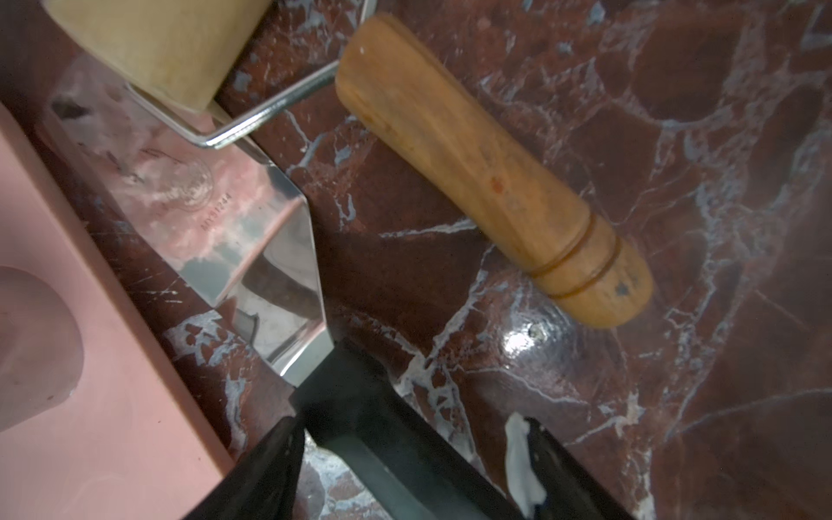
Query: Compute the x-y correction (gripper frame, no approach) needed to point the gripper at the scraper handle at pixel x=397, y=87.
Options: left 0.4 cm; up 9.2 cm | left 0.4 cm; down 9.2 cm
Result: left 0.4 cm; up 9.2 cm
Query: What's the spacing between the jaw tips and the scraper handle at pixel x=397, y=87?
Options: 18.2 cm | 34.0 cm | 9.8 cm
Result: 9.8 cm
